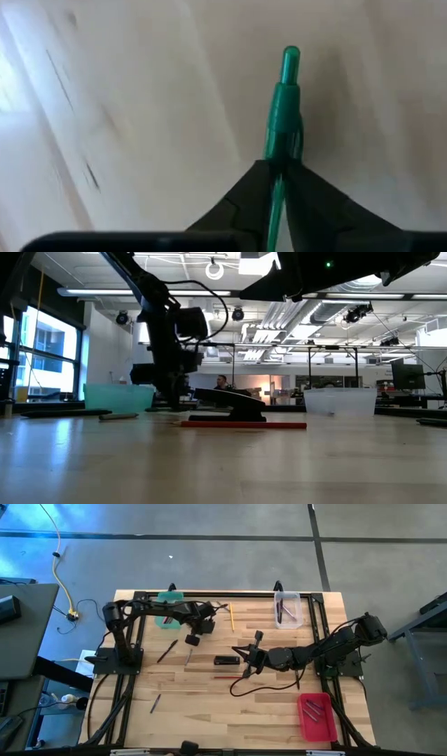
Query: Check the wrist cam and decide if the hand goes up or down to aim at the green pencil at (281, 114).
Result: Shift up.
